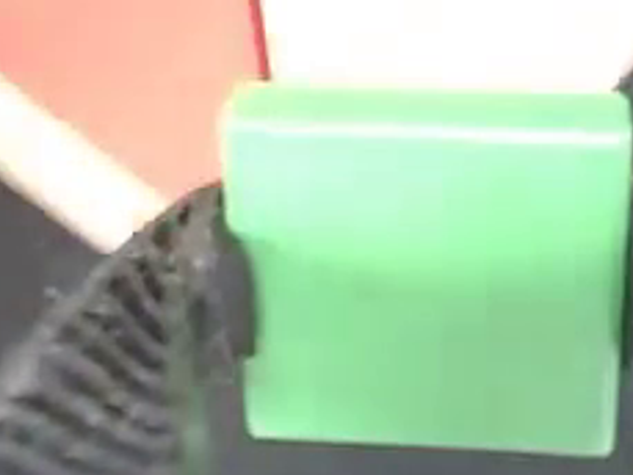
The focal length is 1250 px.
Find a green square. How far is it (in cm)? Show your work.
Position in the image: (435, 236)
Endpoints: (417, 444), (428, 93)
Span in the image = √((428 - 417)² + (444 - 93)²) = 351 px
Actual span ≈ 3.6 cm
Depth = focal length · actual span / span in the image = 1250 · 3.6 / 351 = 12.8 cm
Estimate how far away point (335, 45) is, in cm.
19.5
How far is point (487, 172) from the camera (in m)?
0.117
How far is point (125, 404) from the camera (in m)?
0.095
